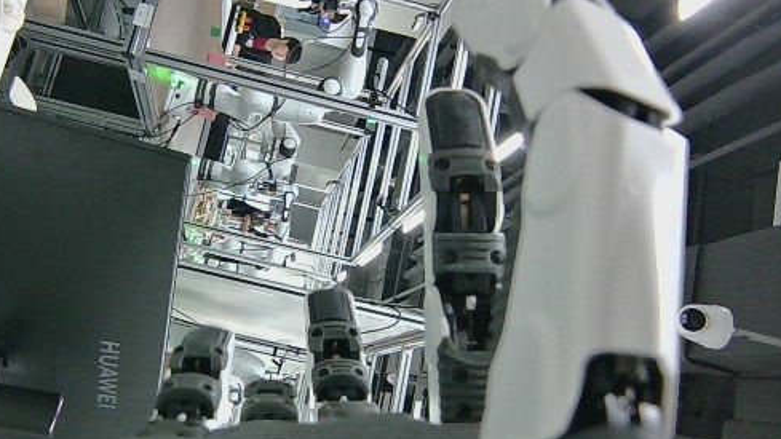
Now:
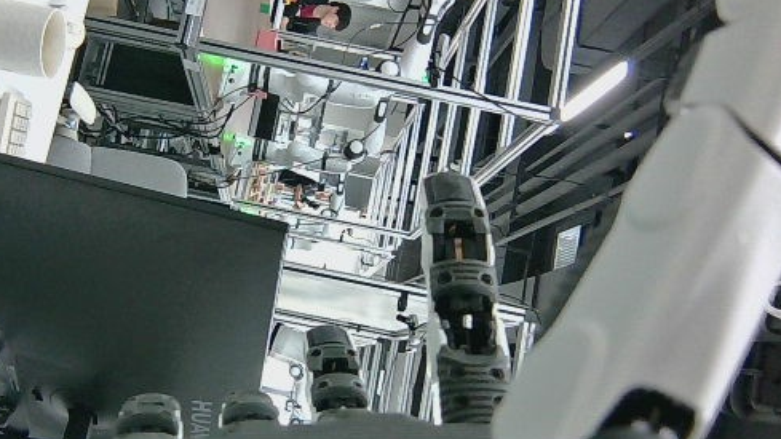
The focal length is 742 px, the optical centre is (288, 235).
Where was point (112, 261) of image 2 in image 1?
[23, 190]
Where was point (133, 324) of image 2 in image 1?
[43, 258]
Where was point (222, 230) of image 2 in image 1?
[129, 160]
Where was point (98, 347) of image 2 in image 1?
[8, 283]
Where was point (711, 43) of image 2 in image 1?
moved
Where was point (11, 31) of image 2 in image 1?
out of view
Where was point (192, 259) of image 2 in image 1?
[99, 189]
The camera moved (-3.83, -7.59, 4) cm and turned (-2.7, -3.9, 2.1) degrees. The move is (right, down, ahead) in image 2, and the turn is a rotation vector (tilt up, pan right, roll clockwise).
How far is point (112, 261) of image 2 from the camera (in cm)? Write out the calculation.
Same point in image 1: (23, 190)
Lens distortion: small
Corrected for the turn = (23, 190) rotated by (2.7, 3.9, -2.1) degrees = (76, 165)
Shift in y = 165 - 261 = -96 px
Pixels from centre = 165 - 235 = -70 px
Depth = (focal length * move down - pixels from centre * move ahead) / shift = (742 * (-7.59) - (-70) * 4) / (-96) = (-5631.78 - (-280)) / (-96) = -5351.78 / (-96) = 55.7 cm
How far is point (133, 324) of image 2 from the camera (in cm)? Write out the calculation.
Same point in image 1: (43, 258)
Lens distortion: small
Corrected for the turn = (43, 258) rotated by (2.7, 3.9, -2.1) degrees = (98, 231)
Shift in y = 231 - 324 = -93 px
Pixels from centre = 231 - 235 = -4 px
Depth = (focal length * move down - pixels from centre * move ahead) / shift = (742 * (-7.59) - (-4) * 4) / (-93) = (-5631.78 - (-16)) / (-93) = -5615.78 / (-93) = 60.4 cm
